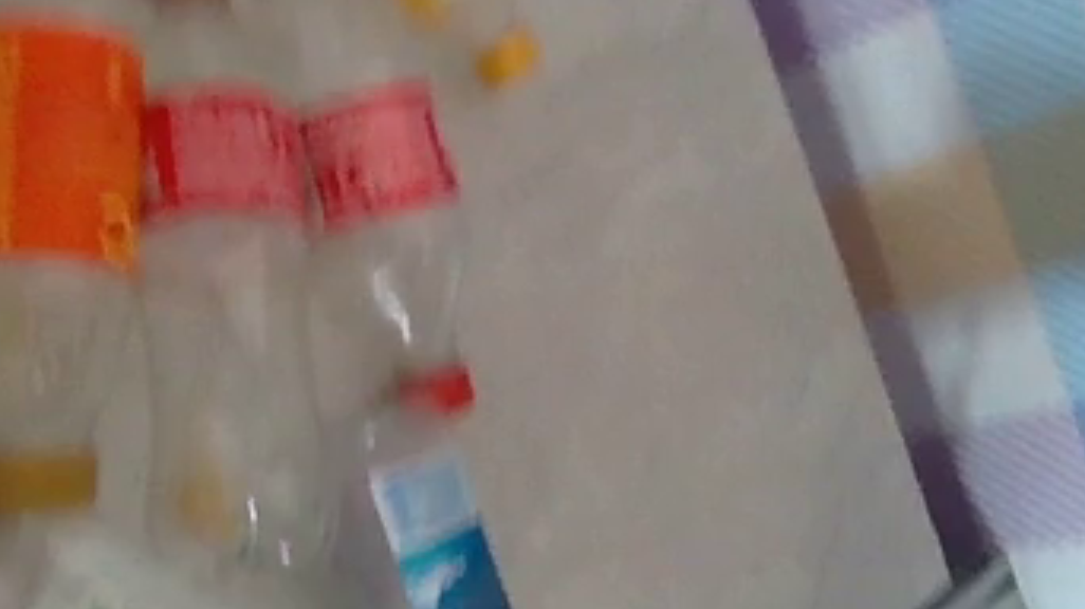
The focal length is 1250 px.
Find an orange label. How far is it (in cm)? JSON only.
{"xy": [46, 96], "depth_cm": 37.7}
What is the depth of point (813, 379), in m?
0.72
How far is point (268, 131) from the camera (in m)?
0.43
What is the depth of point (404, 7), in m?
0.55
